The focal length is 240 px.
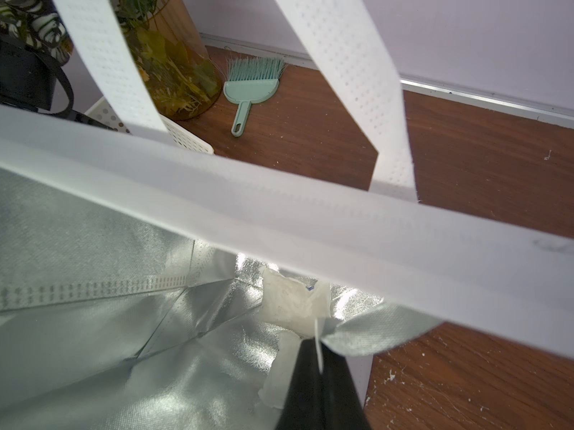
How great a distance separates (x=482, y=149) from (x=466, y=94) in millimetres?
115

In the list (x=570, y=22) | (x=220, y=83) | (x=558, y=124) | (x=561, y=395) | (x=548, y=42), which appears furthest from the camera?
(x=220, y=83)

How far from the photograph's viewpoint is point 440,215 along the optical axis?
7.5cm

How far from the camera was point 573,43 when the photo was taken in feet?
0.907

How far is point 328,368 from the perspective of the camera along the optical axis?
74mm

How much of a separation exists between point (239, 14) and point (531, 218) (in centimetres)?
64.5

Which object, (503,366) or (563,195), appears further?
(563,195)

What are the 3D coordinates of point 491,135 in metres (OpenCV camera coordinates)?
(0.330, -0.120, 0.360)

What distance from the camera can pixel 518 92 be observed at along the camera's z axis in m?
0.356

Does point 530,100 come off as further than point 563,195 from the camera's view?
Yes

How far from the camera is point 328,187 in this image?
0.281 feet

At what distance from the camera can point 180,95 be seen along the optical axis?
497 mm

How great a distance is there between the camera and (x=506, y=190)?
1.055ft

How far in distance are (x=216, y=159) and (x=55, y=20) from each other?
0.368m

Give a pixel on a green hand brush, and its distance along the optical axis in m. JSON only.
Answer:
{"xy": [249, 85], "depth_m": 0.542}

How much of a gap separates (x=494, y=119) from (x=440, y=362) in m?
0.364

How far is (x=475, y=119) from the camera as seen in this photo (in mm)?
379

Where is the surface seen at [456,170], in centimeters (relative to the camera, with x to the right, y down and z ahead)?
(26.5, -6.5, 35.3)
